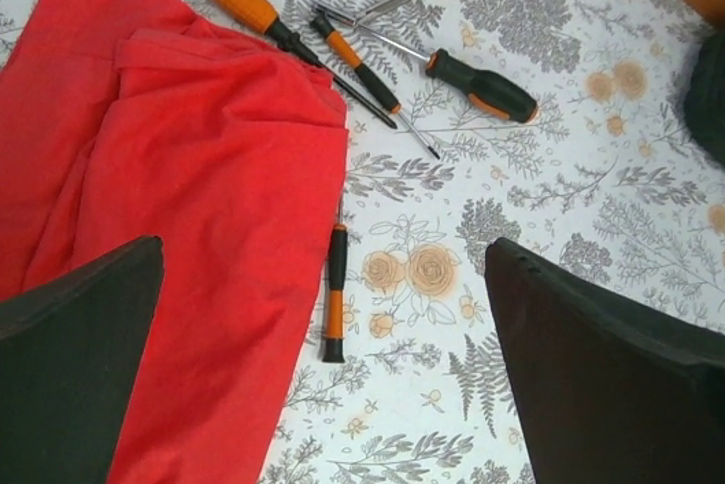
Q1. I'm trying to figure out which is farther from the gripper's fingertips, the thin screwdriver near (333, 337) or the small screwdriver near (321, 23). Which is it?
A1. small screwdriver

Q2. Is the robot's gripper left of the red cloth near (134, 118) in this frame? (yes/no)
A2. no

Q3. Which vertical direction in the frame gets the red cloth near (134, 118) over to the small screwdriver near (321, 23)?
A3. up

